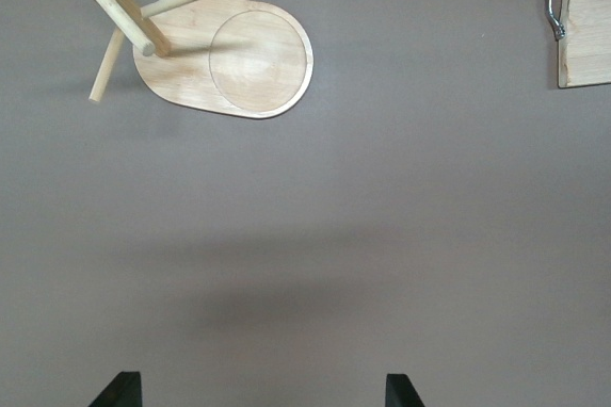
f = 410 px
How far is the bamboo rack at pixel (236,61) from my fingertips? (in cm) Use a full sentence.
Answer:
The Euclidean distance from the gripper fingertips to the bamboo rack at pixel (236,61) is 43.6 cm.
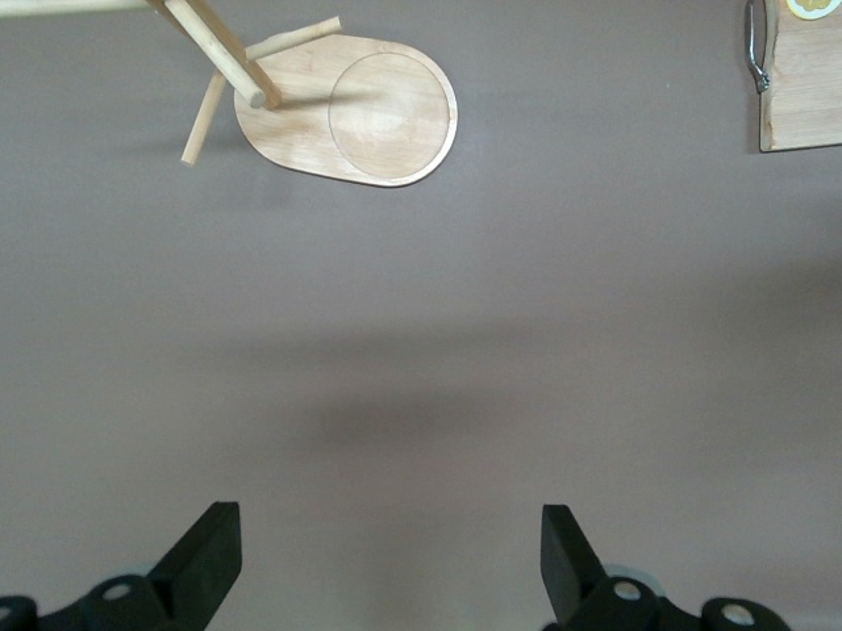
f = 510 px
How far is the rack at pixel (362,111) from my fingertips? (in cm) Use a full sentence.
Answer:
The Euclidean distance from the gripper fingertips to the rack at pixel (362,111) is 43.7 cm.
